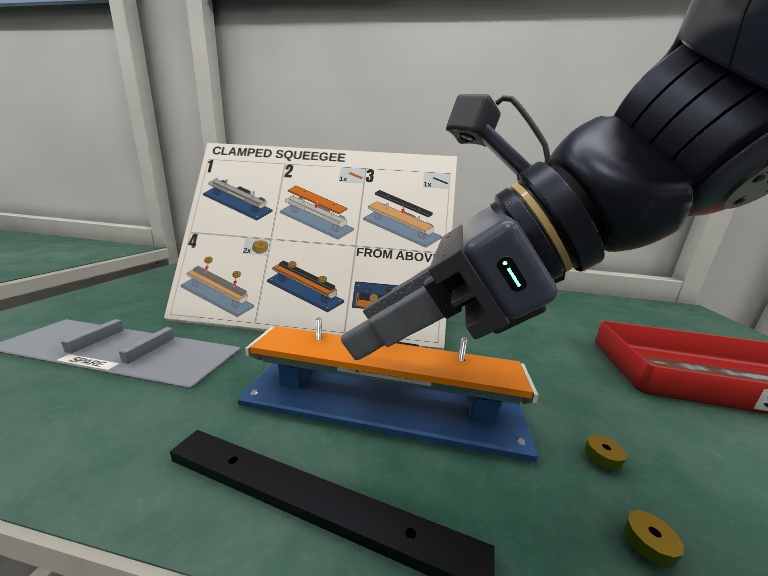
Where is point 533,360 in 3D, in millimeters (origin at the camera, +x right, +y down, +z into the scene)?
(206, 100, 414)

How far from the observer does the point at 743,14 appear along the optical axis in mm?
107

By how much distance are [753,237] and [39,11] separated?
1869 mm

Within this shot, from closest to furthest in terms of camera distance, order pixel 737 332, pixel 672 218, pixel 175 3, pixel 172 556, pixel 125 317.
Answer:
pixel 672 218, pixel 172 556, pixel 125 317, pixel 737 332, pixel 175 3

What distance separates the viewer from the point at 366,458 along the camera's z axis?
25.0 cm

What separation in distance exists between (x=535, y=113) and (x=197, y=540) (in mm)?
867

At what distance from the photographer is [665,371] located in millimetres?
340

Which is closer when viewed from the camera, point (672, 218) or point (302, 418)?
point (672, 218)

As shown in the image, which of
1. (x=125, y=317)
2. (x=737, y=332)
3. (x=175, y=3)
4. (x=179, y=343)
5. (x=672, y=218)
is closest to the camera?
(x=672, y=218)

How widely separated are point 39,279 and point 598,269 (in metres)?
1.25

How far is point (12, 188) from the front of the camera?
100.6cm

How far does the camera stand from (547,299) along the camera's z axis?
0.14m

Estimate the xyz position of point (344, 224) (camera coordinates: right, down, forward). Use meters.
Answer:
(-0.061, -0.098, 0.466)

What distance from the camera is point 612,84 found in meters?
0.64

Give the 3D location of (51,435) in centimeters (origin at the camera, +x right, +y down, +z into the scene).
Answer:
(-27.9, 12.4, 25.2)

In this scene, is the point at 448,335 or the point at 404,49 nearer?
the point at 448,335

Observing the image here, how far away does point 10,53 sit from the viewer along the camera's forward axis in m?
0.86

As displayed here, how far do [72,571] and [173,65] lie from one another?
3.389 feet

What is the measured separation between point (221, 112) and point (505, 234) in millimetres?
914

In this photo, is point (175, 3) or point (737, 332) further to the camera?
point (175, 3)

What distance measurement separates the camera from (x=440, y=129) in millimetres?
721

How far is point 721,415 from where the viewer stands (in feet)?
1.08

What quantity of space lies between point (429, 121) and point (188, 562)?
81.2 cm
